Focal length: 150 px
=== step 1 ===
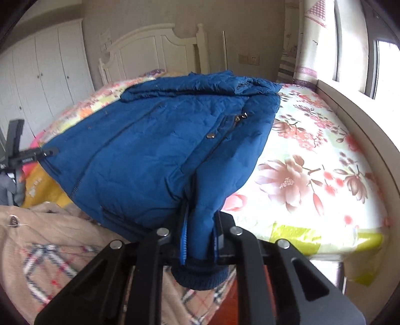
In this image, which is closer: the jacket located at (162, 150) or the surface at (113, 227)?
the surface at (113, 227)
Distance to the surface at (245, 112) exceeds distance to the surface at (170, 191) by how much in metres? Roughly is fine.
roughly 0.13 m
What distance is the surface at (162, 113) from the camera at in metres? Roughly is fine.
roughly 0.30 m
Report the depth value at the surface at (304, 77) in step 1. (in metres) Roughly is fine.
roughly 0.45 m
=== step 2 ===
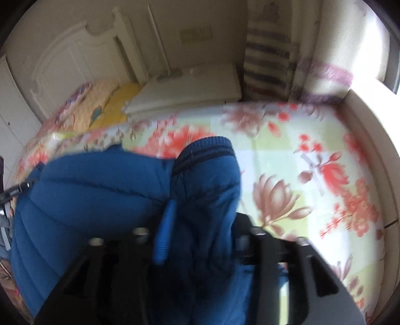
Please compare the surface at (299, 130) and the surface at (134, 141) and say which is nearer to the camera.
the surface at (299, 130)
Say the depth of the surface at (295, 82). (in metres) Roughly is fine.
roughly 0.21 m
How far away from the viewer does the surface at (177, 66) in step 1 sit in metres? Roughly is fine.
roughly 1.26 m
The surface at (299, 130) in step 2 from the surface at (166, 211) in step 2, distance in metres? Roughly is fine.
roughly 0.22 m
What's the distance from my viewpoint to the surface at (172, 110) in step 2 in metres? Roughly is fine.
roughly 0.62 m
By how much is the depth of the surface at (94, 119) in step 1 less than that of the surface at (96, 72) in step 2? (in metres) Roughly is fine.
0.42 m
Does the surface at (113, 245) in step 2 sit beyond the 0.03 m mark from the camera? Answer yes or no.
yes
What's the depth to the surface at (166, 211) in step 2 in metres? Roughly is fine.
roughly 0.10 m
